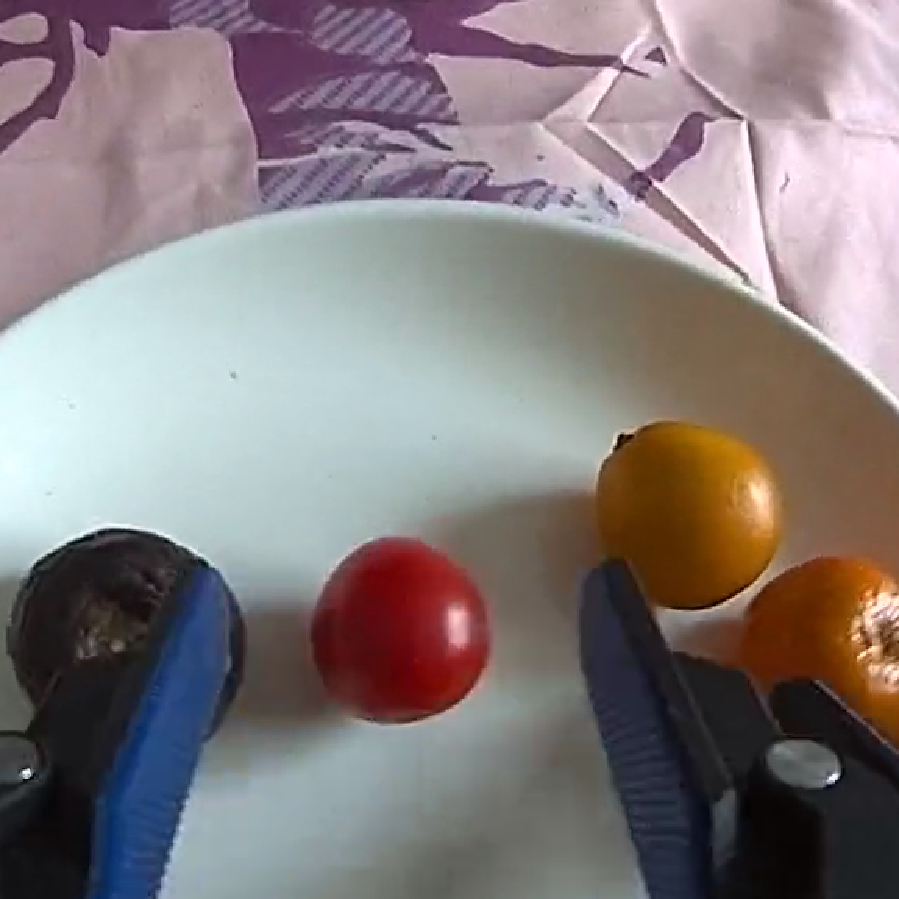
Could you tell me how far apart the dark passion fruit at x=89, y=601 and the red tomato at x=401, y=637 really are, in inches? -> 2.0 inches
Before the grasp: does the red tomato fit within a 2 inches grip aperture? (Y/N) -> Y
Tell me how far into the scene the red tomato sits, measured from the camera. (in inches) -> 5.9 inches
